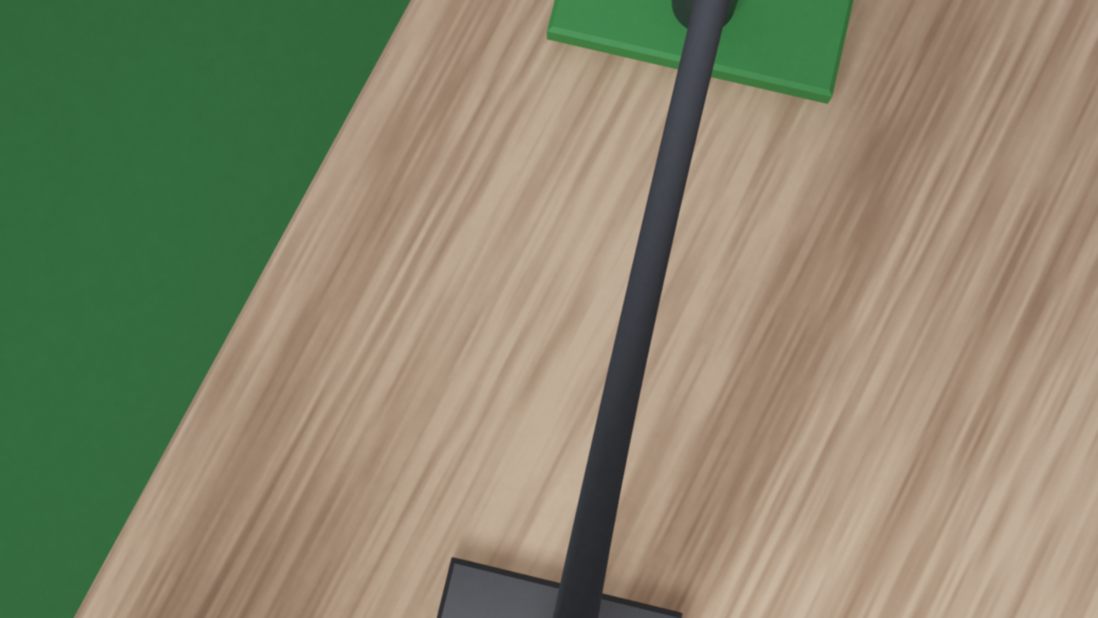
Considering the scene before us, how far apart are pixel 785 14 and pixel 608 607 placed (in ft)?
0.828

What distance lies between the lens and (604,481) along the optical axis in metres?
0.417

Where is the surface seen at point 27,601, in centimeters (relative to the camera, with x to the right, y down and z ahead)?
(-50.7, 28.4, 155.5)

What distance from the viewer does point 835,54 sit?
66.0 centimetres

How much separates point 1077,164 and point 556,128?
21.8cm

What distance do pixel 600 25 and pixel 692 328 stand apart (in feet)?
0.429

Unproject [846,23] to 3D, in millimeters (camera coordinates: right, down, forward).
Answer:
(123, -118, 663)

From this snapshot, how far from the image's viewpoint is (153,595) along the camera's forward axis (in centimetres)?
64.4

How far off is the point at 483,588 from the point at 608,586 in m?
0.052

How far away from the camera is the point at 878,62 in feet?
2.214

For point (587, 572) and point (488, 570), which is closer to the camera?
point (587, 572)

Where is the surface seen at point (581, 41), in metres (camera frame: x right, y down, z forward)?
(0.014, -0.111, 0.666)

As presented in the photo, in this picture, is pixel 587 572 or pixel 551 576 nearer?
pixel 587 572

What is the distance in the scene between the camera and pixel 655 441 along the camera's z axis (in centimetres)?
65.2

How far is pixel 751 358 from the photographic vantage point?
657 millimetres

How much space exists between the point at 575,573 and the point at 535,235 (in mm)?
300

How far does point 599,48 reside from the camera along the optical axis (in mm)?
669

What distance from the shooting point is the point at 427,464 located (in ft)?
2.137

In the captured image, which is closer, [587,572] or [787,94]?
[587,572]

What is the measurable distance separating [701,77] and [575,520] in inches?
6.13

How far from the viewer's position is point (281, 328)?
0.659 m
